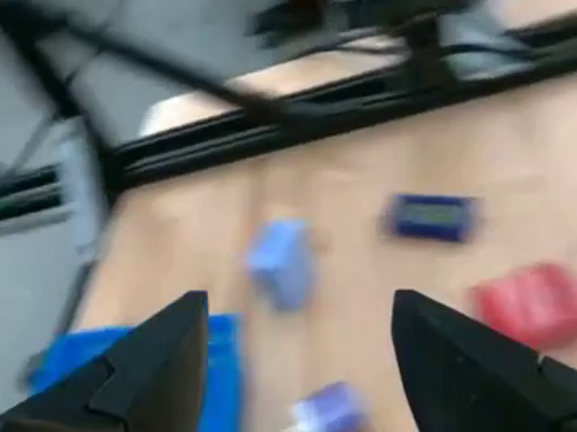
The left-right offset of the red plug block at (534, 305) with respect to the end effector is 6.3 inches to the right.
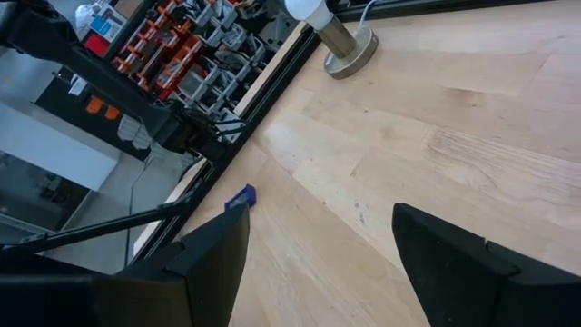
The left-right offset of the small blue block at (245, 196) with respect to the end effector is 3.4 inches to the left.
